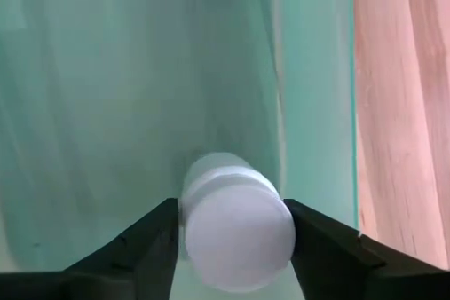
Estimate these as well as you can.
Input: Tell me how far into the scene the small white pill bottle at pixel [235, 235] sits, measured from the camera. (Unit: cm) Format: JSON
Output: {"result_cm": 8.9}
